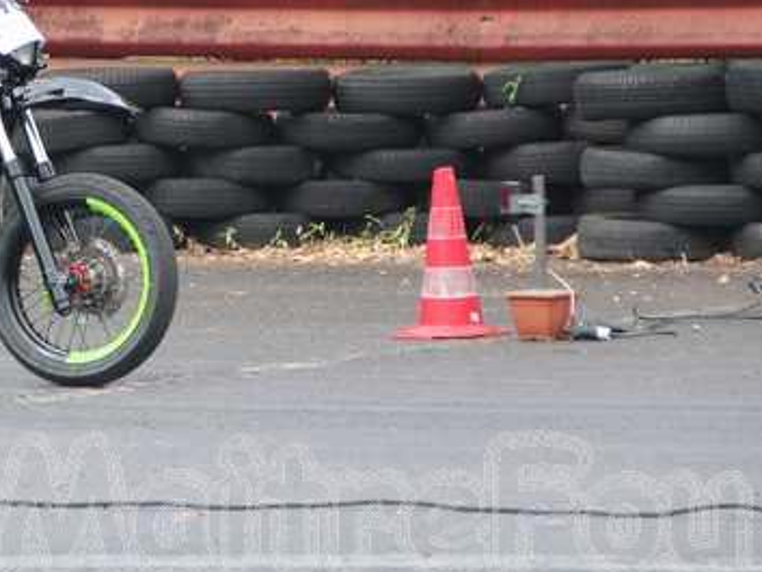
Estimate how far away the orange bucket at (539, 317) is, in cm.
1881.2
